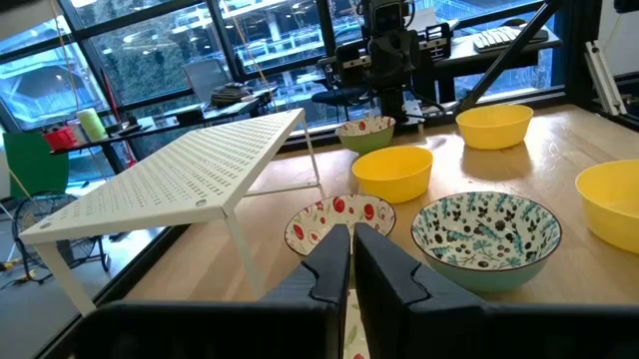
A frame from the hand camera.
1. Dragging the mini bowl at x=486, y=233 to the left in the image: away from the centre or toward the centre?
Options: toward the centre | away from the centre
toward the centre
2. Should a rope on the perforated white rack at x=185, y=187 be pulled leftwards to centre it in the frame?
Options: yes | no
no
